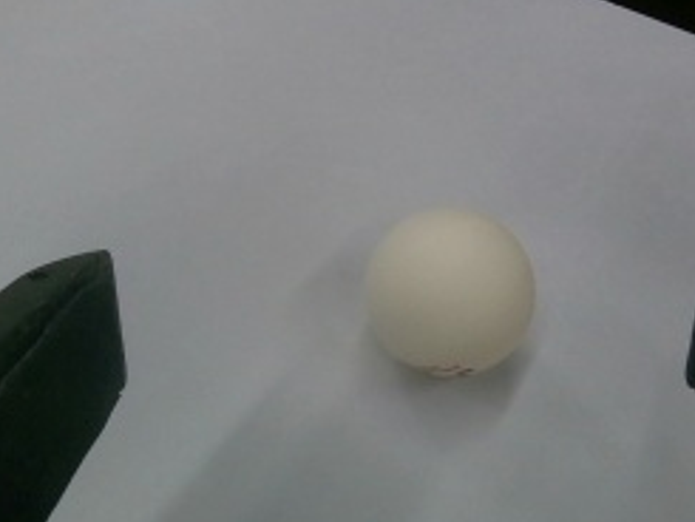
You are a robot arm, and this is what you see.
(1) Does a 4 in opening suffice to grasp the ball @ 449,287 across its width? (yes/no)
Solution: yes
(2) Estimate depth: the ball @ 449,287. Answer in a sentence.
Solution: By my estimate, the ball @ 449,287 is 5.2 in from the camera.
